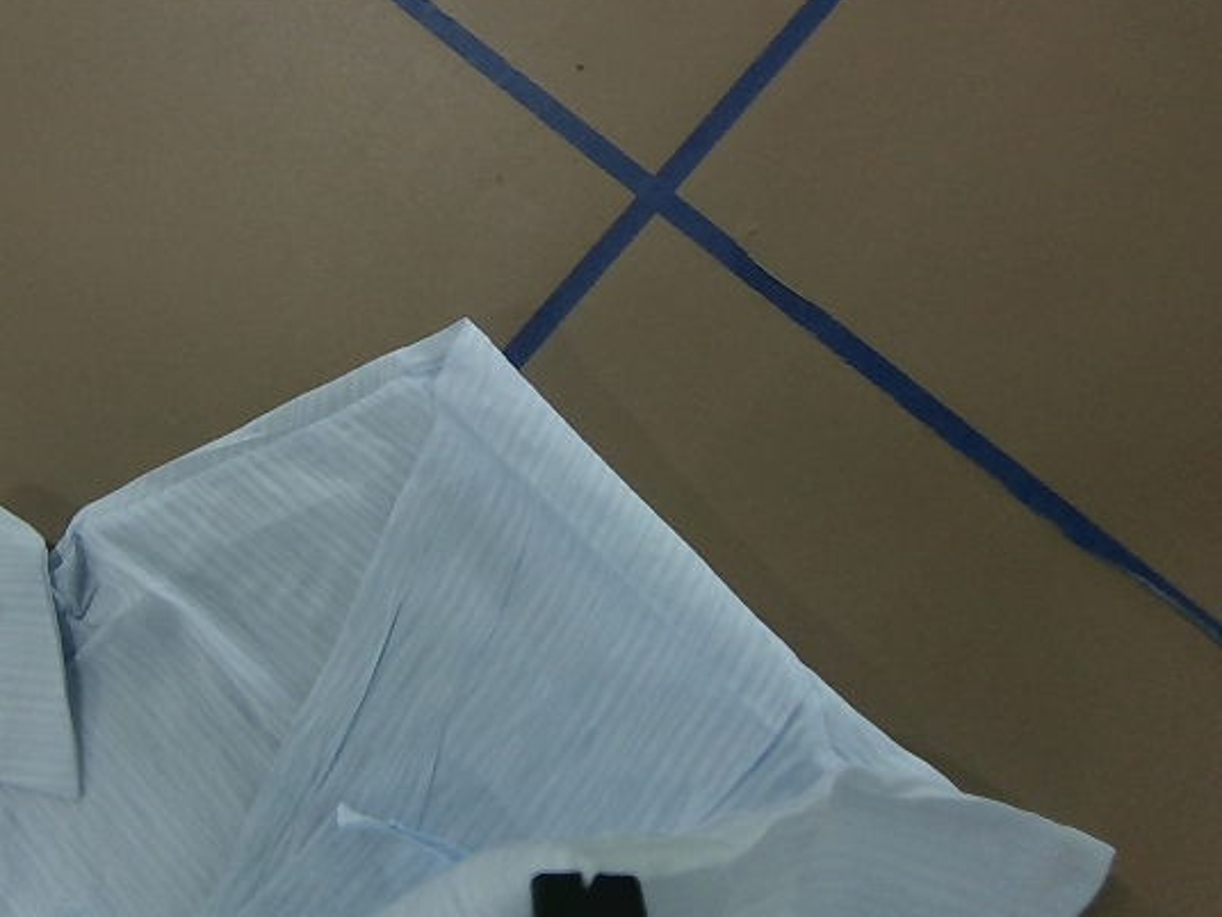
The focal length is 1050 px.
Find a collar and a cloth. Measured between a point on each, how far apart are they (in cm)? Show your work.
Collar: at (7, 733), depth ≈ 40.8 cm
Cloth: at (379, 653), depth ≈ 38.9 cm
Gap across the image ≈ 15.1 cm
Depth gap = 40.8 − 38.9 = 1.9 cm
Total distance = √(gap across the image² + depth gap²) = √(15.1² + 1.9²) = 15.2 cm
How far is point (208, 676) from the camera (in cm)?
39.5
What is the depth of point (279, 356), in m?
0.42
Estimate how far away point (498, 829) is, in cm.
37.1
